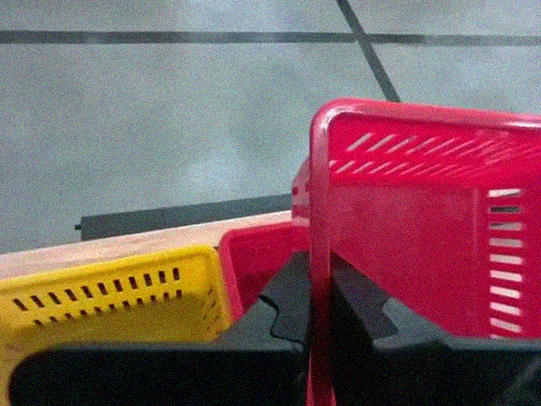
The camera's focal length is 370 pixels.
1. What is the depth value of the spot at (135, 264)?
Maybe 20.8 cm.
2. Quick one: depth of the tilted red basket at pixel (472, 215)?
The depth is 17.0 cm.
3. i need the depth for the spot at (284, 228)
Around 23.5 cm.
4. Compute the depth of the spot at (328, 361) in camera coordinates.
About 8.4 cm.
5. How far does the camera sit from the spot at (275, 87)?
Close to 163.8 cm.
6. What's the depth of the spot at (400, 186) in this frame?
It's roughly 16.4 cm from the lens.
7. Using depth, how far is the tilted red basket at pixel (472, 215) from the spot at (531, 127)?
About 7.1 cm.
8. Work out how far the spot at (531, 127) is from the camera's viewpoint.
Close to 10.7 cm.
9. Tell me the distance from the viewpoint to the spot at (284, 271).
About 8.9 cm.
